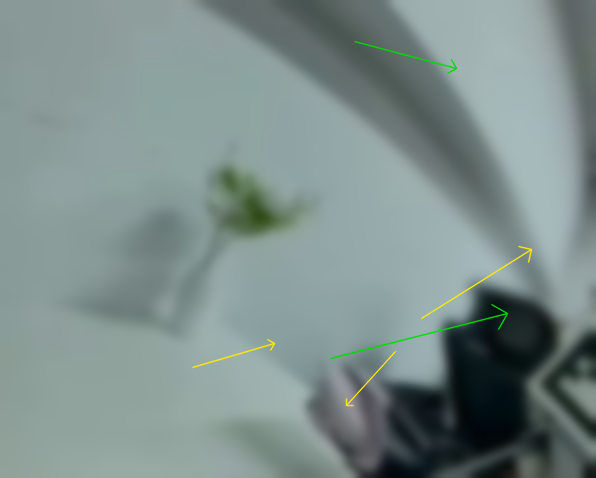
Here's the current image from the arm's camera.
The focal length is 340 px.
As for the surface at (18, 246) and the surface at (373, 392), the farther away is the surface at (18, 246).
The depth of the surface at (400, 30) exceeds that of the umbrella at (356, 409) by 44.5 cm.
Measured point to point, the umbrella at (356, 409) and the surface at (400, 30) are 75.8 cm apart.
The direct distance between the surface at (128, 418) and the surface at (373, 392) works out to 22.5 cm.
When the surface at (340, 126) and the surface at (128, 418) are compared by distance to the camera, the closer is the surface at (128, 418).
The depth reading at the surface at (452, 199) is 129.3 cm.
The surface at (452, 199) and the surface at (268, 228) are 103.8 cm apart.
